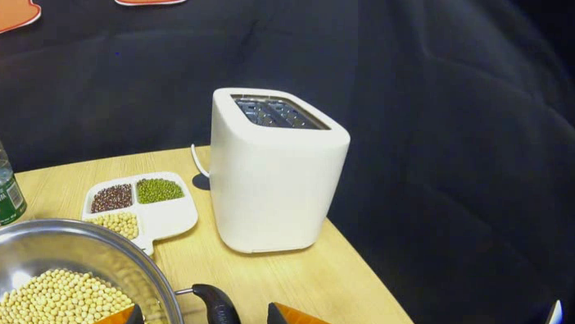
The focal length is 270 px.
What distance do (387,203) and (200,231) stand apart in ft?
1.905

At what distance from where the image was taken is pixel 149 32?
439mm

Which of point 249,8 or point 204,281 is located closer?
point 204,281

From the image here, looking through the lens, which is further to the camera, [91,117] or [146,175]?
[91,117]

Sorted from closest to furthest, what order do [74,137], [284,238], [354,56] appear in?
[284,238], [74,137], [354,56]

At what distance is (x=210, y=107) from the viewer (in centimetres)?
59.4

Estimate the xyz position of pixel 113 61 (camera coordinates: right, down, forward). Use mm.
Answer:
(-332, -255, 420)

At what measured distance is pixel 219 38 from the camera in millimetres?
533

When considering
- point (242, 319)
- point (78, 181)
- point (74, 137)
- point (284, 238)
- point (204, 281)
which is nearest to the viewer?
point (242, 319)

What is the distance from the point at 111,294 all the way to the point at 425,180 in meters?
0.703

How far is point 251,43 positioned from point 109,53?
32.5 centimetres

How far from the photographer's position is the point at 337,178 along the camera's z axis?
0.273m

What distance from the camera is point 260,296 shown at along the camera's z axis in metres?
0.225

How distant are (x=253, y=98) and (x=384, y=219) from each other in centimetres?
57.0

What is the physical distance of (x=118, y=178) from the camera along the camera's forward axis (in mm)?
363

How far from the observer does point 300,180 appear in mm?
247

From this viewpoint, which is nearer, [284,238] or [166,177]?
[284,238]

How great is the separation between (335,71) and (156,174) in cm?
59.8

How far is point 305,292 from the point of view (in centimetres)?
24.0

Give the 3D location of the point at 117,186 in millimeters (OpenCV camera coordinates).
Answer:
(-247, 36, 324)

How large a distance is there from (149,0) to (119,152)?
408 millimetres

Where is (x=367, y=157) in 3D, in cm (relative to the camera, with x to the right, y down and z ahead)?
(23.7, -2.2, 74.6)

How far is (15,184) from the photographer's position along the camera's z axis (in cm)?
16.4
